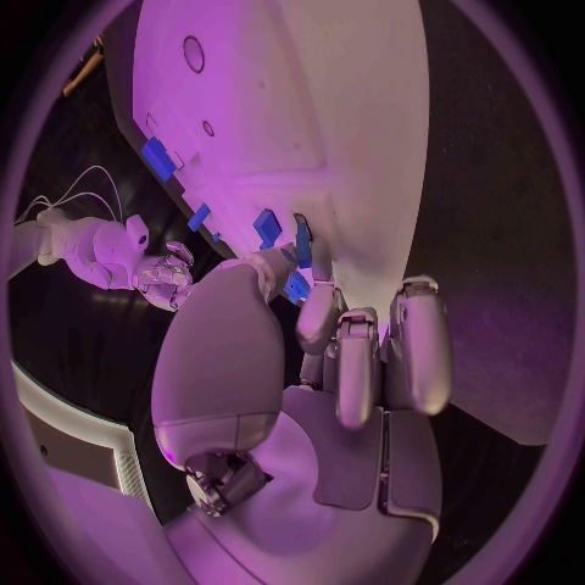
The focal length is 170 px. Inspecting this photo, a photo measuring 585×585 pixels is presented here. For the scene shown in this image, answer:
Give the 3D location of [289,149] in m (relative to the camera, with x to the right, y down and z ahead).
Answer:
(-0.003, -0.063, 0.077)

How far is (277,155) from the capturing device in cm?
8.5

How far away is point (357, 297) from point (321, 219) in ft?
0.30

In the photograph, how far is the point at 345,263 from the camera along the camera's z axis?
0.14 metres

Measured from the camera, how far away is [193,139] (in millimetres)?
128

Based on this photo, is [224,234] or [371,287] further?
[224,234]

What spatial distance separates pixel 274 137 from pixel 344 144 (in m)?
0.04

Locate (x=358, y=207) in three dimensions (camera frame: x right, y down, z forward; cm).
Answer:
(3.9, -4.0, 8.9)

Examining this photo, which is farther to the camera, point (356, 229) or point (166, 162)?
point (166, 162)

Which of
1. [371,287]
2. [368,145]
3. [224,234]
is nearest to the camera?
[368,145]

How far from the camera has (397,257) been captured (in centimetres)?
9.6

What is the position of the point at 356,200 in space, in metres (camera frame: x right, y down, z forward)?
(0.036, -0.043, 0.086)

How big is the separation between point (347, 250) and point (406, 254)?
0.05m

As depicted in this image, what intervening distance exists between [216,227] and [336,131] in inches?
11.40

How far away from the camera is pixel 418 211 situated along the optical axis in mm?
66

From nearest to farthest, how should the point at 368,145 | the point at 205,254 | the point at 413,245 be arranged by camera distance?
1. the point at 368,145
2. the point at 413,245
3. the point at 205,254

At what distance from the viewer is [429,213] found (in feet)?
0.21

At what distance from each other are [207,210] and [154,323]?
3.929 feet

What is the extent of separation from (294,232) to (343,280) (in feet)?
0.21

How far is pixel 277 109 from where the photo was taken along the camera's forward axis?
61 mm

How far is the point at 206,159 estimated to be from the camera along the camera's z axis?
144mm

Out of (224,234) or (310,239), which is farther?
(224,234)

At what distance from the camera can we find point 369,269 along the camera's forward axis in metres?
0.12
